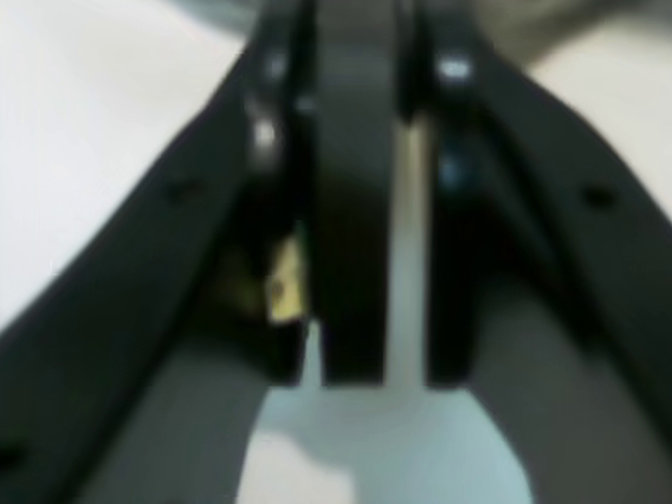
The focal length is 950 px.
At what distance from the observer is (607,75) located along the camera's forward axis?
20.4 centimetres

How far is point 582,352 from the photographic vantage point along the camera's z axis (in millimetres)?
72

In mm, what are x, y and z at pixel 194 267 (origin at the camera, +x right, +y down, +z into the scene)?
(-11, 1, 77)

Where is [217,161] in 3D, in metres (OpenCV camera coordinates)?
(-0.011, -0.008, 0.088)

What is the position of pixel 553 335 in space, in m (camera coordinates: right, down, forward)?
(0.018, 0.007, 0.078)

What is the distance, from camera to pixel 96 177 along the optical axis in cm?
22.4

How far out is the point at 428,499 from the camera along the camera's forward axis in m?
0.244

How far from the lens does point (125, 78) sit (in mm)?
217

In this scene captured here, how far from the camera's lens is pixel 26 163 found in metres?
0.225

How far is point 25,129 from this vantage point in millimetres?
222

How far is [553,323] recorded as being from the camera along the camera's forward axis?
0.078 m

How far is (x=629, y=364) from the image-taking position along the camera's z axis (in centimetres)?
6.5
